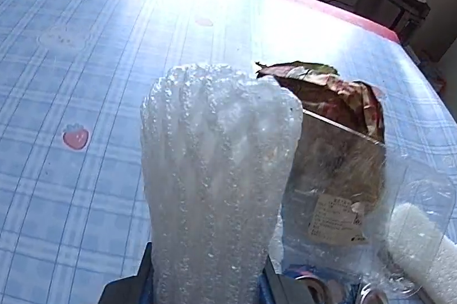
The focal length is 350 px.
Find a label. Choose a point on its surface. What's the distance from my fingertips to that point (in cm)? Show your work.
Where the fingertips would meet: pixel (204, 258), depth: about 13.1 cm
Label: pixel (337, 222), depth: about 27.4 cm
Ahead = object depth - fingertip depth = 27.4 - 13.1 = 14.3 cm
Right of the fingertips: about 11.1 cm
Down from the fingertips: about 1.1 cm
Total distance = sqrt(ahead^2 + right^2 + down^2) = sqrt(14.3^2 + 11.1^2 + 1.1^2) = 18.1 cm
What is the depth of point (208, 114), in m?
0.100
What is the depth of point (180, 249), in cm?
9.8
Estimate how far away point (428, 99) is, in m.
0.466
